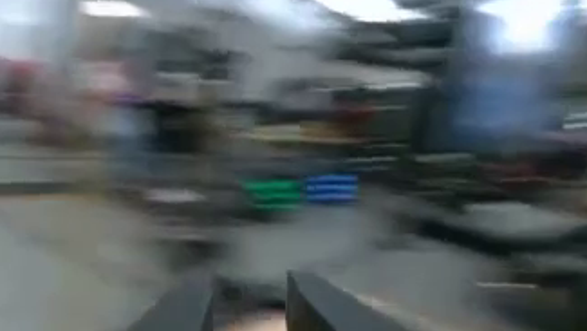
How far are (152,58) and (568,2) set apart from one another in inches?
104.53

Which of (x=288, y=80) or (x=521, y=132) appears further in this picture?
(x=288, y=80)

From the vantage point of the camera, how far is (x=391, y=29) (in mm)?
4370

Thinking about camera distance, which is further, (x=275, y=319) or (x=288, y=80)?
(x=288, y=80)

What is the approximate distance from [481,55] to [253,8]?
5.087 ft

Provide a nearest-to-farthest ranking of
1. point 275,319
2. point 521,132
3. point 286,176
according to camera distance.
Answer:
point 275,319 → point 521,132 → point 286,176

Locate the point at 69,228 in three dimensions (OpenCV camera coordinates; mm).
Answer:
(-1342, 378, 3330)

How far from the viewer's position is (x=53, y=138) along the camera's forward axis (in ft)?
13.610

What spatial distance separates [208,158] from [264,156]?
0.401 metres

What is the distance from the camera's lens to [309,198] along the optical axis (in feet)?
13.996

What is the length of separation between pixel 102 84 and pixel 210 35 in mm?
865

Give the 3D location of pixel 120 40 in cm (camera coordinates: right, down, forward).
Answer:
(-126.8, -91.2, 415.3)

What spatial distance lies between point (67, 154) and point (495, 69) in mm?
2945

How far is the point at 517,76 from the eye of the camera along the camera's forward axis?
12.644ft

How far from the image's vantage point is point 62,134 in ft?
13.573

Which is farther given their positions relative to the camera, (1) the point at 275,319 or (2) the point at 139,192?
(2) the point at 139,192

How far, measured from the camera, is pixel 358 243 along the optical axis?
3783mm

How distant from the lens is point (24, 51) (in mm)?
4052

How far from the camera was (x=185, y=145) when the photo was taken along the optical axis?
13.555 ft

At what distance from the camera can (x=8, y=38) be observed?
4.025 metres

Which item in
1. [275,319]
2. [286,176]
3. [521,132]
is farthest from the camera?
[286,176]

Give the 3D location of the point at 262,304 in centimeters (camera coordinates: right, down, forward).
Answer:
(-4.5, 19.1, 80.4)

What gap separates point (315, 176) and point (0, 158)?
7.651 ft
